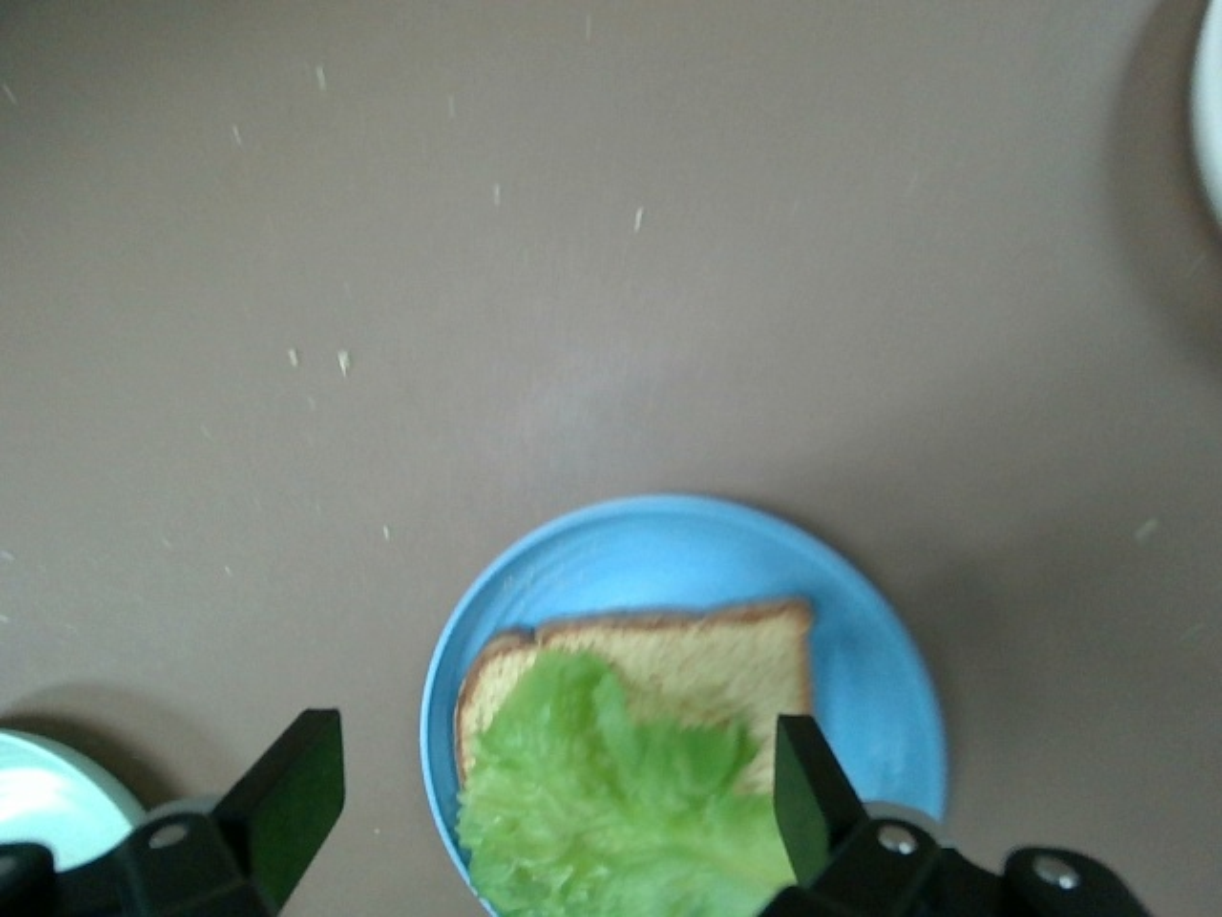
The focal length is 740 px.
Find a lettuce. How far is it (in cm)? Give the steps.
Location: (600, 812)
Edge pixels: (466, 784), (734, 784)
Size in the image = 734 − 466 = 268 px
Actual size ≈ 9.8 cm
Depth = focal length × actual size / size in the image = 740 × 9.8 / 268 = 27.1 cm
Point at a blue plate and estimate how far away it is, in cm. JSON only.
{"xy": [638, 553], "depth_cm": 27.9}
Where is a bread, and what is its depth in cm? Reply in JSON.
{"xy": [697, 667], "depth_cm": 26.3}
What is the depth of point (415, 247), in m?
0.303
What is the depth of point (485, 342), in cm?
29.9
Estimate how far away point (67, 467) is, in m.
0.339
